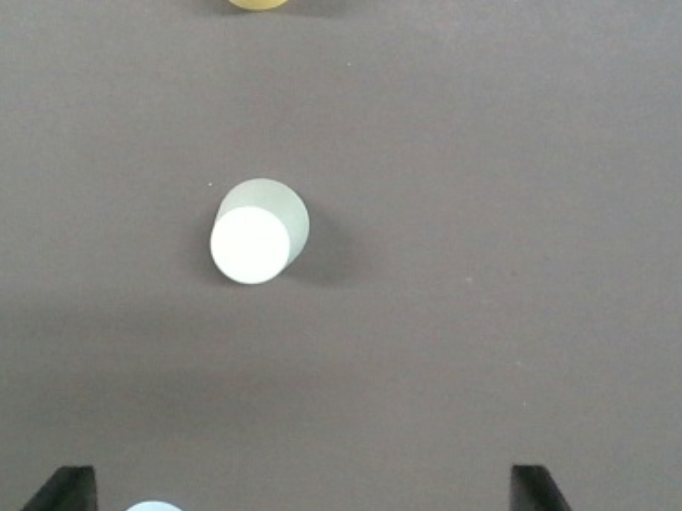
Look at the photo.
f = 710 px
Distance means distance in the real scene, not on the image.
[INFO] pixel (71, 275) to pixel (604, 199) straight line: 44.9 cm
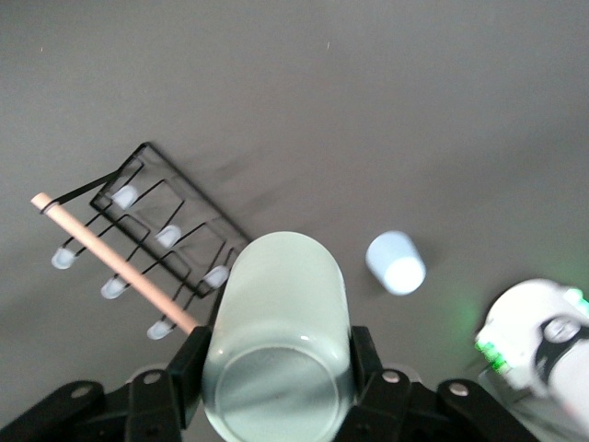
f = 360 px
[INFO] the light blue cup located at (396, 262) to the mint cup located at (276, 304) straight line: 39.2 cm
